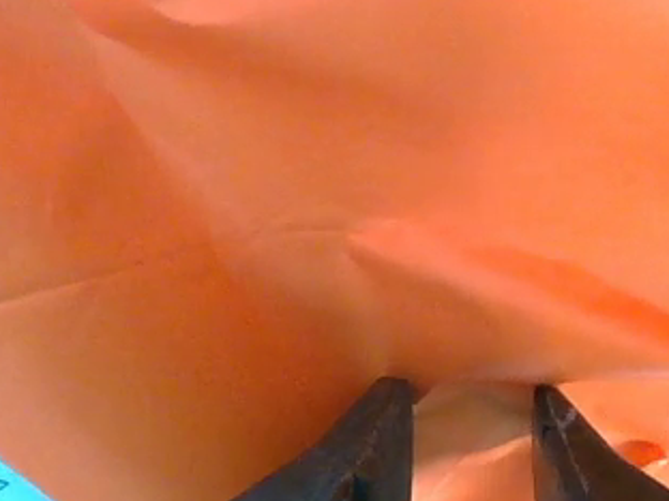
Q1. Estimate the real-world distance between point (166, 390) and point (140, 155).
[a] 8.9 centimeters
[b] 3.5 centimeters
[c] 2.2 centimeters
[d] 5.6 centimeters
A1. [b]

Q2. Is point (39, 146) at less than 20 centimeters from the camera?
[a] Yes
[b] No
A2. [a]

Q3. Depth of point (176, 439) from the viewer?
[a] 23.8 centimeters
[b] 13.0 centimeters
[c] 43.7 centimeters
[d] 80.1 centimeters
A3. [b]

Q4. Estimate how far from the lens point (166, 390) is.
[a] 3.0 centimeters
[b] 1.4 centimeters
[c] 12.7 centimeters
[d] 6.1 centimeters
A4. [c]

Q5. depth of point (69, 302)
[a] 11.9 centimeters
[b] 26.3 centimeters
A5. [a]

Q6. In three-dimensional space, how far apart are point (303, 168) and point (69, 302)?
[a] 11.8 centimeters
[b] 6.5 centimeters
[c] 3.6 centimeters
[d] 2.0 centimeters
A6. [c]

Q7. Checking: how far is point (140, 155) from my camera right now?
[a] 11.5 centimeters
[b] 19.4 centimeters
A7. [a]

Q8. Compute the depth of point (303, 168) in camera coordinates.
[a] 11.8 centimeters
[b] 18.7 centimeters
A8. [a]

